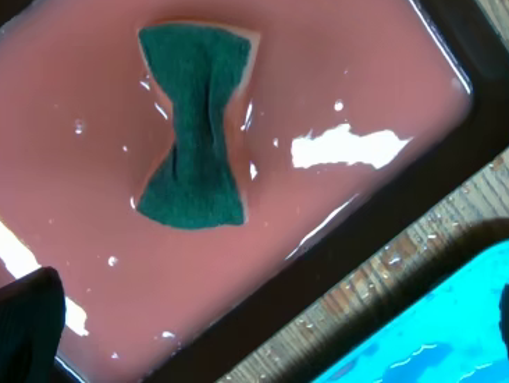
Input: Along the approach axis only, how far from the fingertips to the sponge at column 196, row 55 in inches? Round it.
Output: 4 inches.
Input: Wrist camera view: which way, up or down, to aim the gripper at the sponge?
Output: Up.
Input: Is the sponge to the gripper's left or to its right?
Output: Left.
